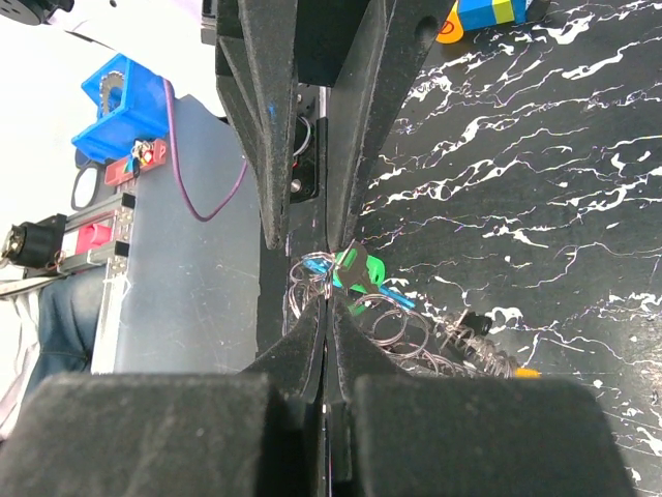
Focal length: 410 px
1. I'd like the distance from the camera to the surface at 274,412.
Looks like 0.039 m.
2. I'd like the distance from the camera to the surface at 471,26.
Looks like 0.479 m.
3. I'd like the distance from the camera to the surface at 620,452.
Looks like 0.030 m.
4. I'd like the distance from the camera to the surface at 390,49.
Looks like 0.124 m.
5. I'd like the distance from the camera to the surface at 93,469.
Looks like 0.029 m.
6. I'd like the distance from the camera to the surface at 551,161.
Looks like 0.413 m.
